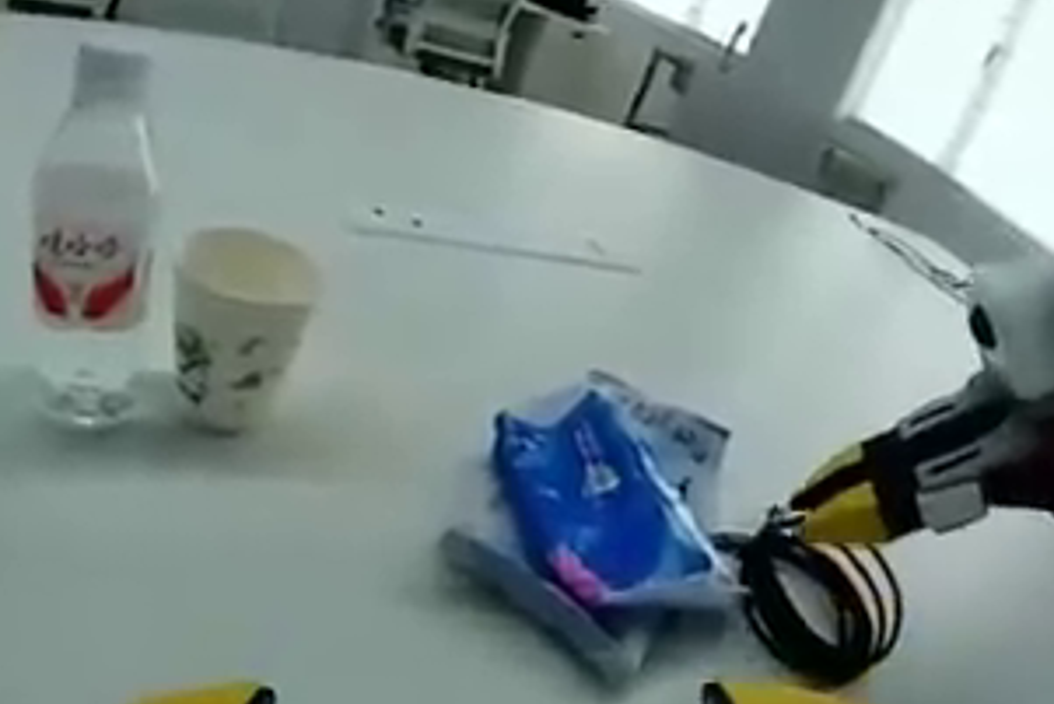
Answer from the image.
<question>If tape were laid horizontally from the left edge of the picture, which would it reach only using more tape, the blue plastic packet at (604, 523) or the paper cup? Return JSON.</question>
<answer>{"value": "the blue plastic packet"}</answer>
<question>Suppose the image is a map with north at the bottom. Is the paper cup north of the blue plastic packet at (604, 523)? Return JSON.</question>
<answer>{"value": "no"}</answer>
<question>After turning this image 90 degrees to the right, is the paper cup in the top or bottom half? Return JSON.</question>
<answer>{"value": "top"}</answer>
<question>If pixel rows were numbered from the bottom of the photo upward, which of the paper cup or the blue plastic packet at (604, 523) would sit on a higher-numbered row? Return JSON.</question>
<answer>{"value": "the paper cup"}</answer>
